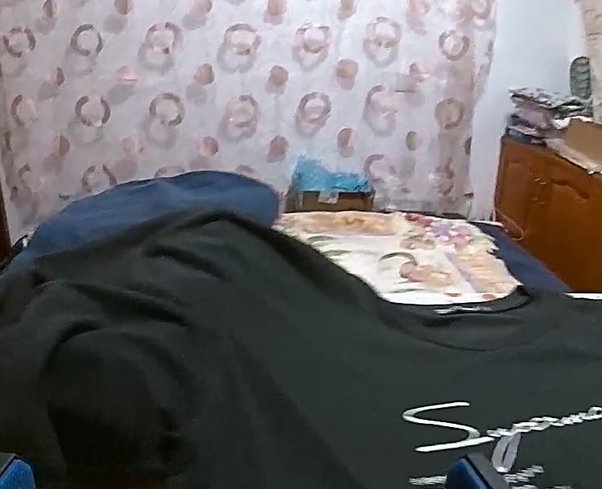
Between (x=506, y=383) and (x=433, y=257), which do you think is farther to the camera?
(x=433, y=257)

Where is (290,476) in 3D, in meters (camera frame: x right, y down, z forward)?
(-0.003, 0.117, 0.231)

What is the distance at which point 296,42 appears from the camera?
2.100 metres

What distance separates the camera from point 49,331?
21.0cm

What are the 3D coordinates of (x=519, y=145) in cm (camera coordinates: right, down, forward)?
(105.2, -50.3, 218.8)

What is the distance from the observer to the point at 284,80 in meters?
2.144

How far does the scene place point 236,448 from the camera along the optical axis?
22.8 centimetres

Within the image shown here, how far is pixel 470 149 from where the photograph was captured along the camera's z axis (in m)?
2.321

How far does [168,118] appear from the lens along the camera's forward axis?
2128 mm

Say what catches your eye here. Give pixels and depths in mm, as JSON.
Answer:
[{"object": "navy pillow", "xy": [163, 195], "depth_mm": 391}]

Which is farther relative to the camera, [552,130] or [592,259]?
[552,130]

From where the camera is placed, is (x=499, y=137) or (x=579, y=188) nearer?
(x=579, y=188)

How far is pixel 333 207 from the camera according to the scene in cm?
200.0

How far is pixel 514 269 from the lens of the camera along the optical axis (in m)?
1.269

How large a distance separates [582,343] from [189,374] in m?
0.374

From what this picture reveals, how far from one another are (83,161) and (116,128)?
0.724 feet

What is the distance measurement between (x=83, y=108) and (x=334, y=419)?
2181 mm

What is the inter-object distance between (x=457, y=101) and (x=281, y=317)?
2.205 m
